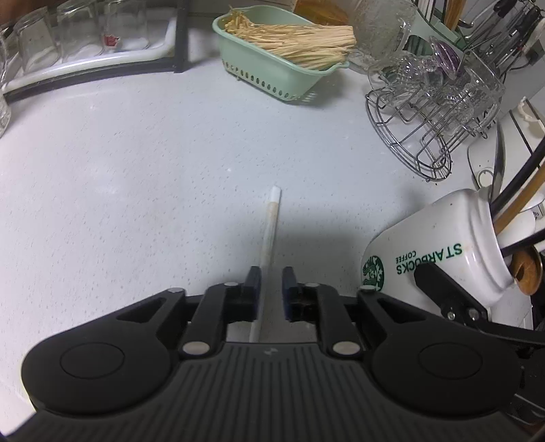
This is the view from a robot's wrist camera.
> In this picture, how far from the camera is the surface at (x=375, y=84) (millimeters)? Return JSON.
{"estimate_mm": 309}
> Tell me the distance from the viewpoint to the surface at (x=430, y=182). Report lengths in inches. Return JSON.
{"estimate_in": 11.5}
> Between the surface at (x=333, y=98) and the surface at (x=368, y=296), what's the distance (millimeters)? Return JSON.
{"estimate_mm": 277}
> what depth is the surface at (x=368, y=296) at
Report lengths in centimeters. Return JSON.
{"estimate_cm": 9.2}
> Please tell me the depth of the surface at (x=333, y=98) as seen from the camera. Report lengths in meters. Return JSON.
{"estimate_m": 0.298}
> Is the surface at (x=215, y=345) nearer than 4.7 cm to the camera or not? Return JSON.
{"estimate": false}
